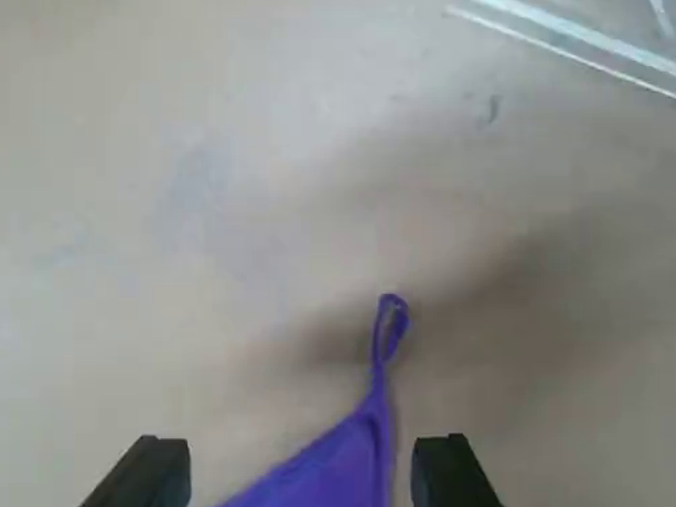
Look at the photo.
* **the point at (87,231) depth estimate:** 24.5 cm
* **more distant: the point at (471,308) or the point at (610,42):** the point at (471,308)
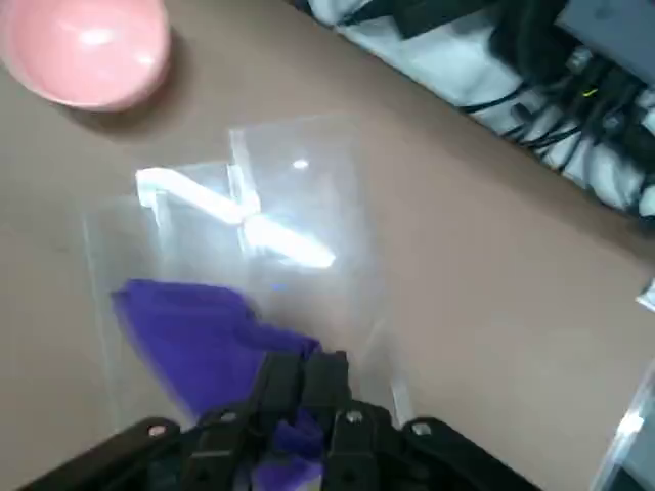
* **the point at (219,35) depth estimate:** 39.6 cm
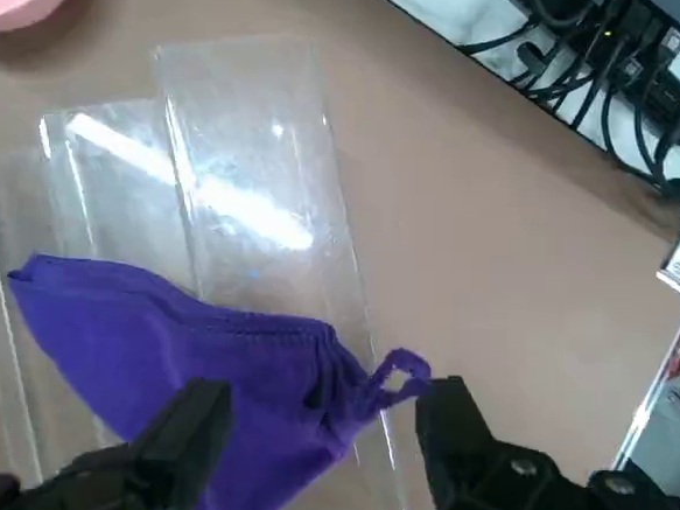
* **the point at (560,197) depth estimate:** 37.7 cm
